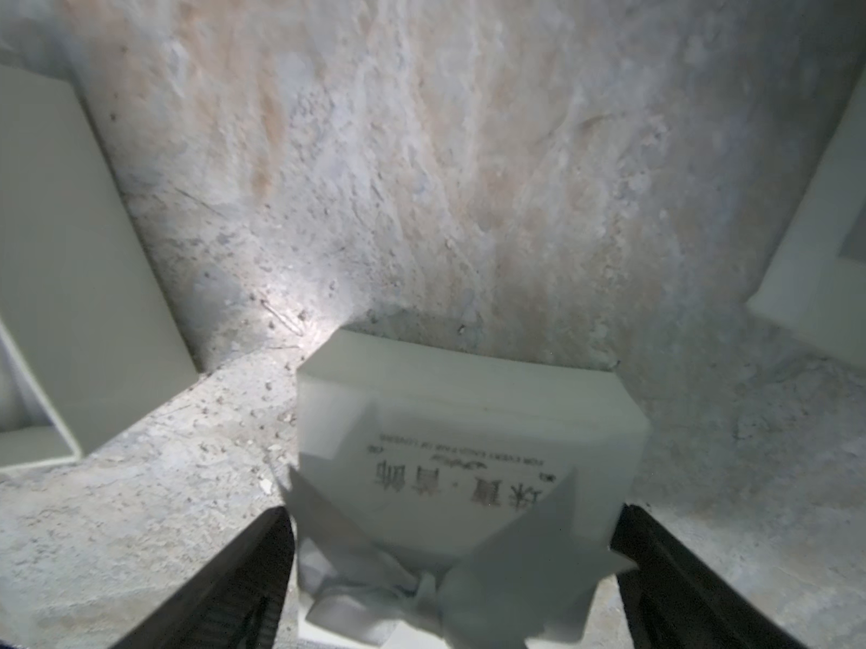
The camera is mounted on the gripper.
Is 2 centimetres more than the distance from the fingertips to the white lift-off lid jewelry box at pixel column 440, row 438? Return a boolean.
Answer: False
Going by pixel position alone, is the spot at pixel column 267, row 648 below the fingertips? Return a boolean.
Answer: True
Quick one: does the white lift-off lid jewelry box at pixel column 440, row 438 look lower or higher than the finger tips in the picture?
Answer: Higher
